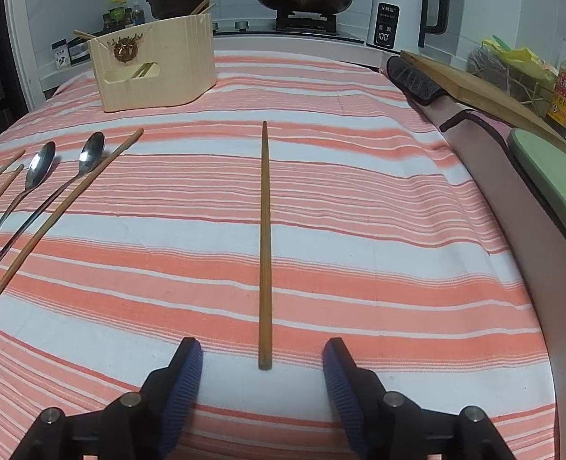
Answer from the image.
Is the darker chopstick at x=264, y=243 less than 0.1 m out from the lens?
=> no
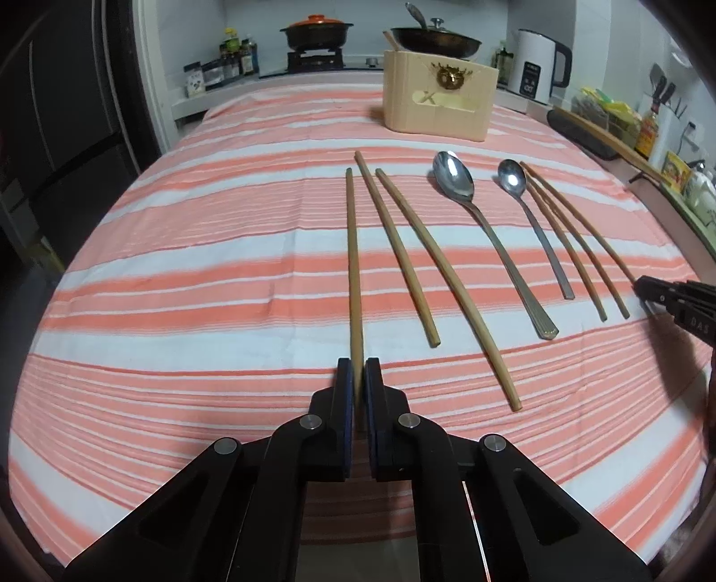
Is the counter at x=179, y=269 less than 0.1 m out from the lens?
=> no
